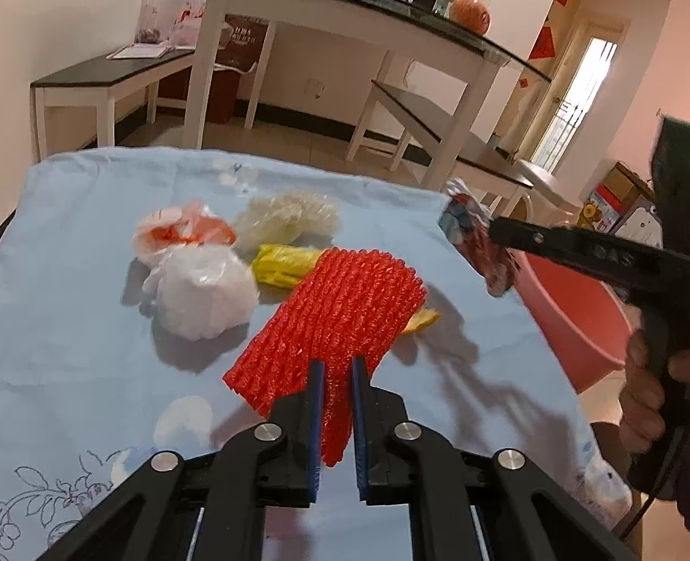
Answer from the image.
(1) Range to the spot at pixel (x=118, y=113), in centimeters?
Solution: I'd say 111.7 cm.
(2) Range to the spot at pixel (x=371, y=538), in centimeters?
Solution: I'd say 14.0 cm.
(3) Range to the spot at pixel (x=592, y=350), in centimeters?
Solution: I'd say 26.7 cm.
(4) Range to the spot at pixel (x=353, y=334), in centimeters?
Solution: I'd say 13.6 cm.
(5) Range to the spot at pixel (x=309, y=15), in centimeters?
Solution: I'd say 51.0 cm.
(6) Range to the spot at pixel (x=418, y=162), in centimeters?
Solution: I'd say 201.8 cm.
